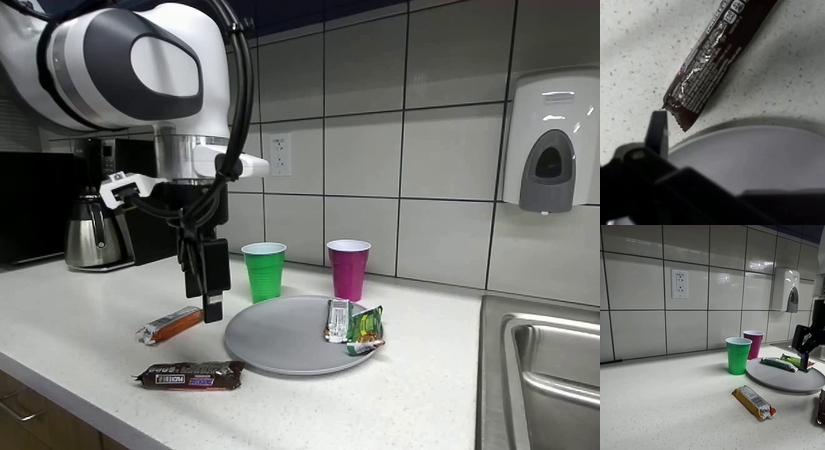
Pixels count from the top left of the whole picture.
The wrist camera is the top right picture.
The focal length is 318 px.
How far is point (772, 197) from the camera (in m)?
0.092
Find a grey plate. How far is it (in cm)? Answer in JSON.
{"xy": [769, 154], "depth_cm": 27.0}
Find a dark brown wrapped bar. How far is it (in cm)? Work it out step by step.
Location: (728, 37)
Edge pixels: (708, 25), (744, 49)
Apparent span = sqrt((744 - 708)^2 + (49 - 25)^2) = 43 px
Actual span ≈ 3.1 cm
Distance = focal length * actual span / apparent span = 318 * 3.1 / 43 = 22.9 cm
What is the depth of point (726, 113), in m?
0.266
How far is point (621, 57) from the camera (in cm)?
25.0
